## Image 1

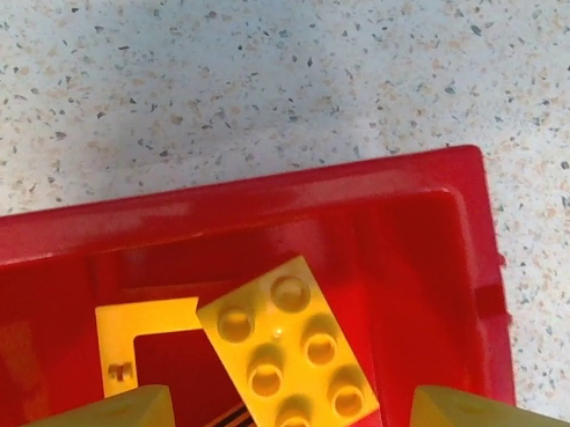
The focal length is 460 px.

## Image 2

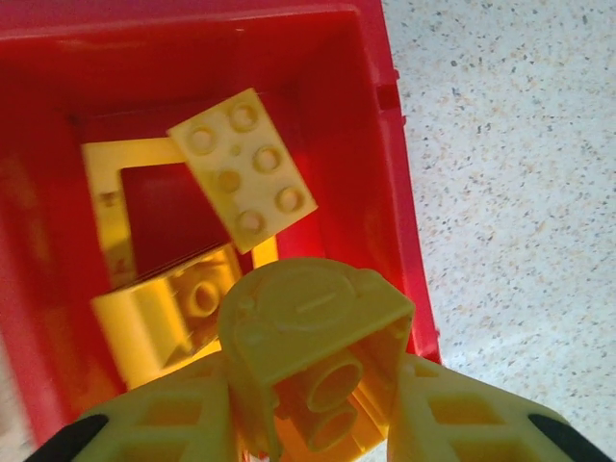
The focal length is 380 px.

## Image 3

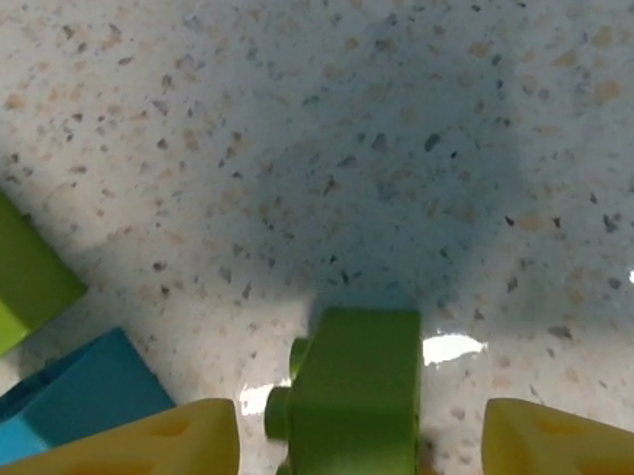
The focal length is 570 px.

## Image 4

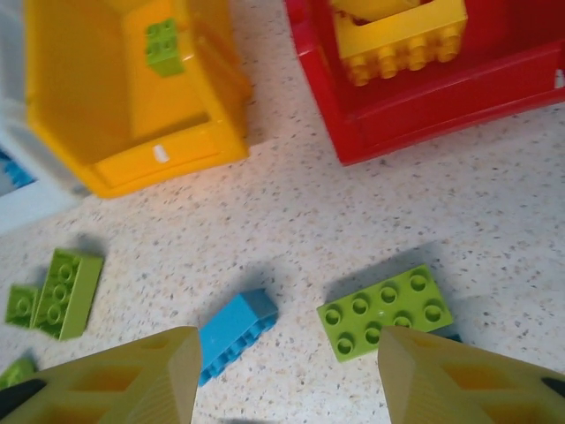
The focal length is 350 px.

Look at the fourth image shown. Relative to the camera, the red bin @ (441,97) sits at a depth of 16.0 cm.
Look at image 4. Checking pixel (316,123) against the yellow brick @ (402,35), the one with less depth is the yellow brick @ (402,35).
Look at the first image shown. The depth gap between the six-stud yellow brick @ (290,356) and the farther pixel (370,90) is 6.0 cm.
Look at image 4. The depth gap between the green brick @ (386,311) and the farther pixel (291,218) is 4.6 cm.
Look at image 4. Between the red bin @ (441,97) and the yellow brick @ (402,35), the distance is 4.5 cm.
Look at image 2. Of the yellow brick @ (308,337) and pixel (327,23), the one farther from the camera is pixel (327,23).
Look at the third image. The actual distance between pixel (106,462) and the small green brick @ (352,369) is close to 3.8 cm.
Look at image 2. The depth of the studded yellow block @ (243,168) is 12.8 cm.
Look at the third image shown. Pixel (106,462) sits 7.3 cm from the camera.
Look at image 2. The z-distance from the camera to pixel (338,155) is 14.5 cm.
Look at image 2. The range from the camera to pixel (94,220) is 14.2 cm.
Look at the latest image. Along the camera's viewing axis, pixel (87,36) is 25.4 cm out.
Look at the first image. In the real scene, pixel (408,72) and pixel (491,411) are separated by 13.8 cm, point to point.
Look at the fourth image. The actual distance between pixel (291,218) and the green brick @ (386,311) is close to 8.2 cm.
